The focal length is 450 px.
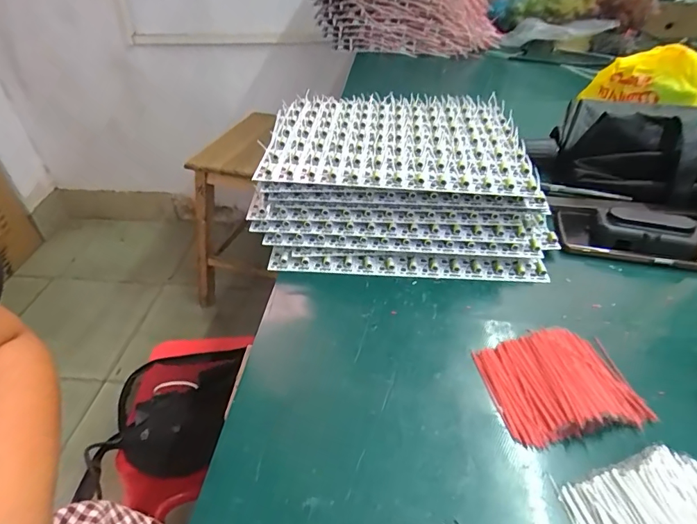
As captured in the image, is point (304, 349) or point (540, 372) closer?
point (540, 372)

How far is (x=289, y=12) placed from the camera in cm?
112.9

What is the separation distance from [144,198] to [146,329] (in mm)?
618

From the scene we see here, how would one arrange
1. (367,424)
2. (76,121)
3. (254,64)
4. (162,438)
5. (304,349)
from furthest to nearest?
(76,121)
(254,64)
(162,438)
(304,349)
(367,424)

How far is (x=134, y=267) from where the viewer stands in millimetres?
1576

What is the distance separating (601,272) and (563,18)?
28.38 inches

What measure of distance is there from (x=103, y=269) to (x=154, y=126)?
0.533 m

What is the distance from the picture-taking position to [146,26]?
1358mm

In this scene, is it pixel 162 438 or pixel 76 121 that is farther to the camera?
pixel 76 121

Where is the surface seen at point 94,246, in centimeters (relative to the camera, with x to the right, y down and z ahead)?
(-95.8, -5.8, 168.1)

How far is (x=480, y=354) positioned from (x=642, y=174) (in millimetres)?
329

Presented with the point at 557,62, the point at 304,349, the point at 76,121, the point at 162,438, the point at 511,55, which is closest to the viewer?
the point at 304,349

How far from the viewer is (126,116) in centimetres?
154.9

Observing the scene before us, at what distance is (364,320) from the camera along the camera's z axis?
1.367 feet

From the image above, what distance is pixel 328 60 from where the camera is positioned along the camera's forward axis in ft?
3.796

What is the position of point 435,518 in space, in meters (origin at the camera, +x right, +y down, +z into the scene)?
(0.055, 0.163, 0.283)

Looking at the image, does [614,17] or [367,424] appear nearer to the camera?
[367,424]

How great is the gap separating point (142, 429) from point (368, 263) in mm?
437

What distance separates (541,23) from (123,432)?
108.4 cm

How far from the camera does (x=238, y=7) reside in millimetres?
1222

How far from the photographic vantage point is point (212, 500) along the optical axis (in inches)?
11.22

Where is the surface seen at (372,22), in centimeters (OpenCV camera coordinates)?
(5.5, -54.8, 103.7)

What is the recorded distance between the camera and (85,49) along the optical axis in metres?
1.429
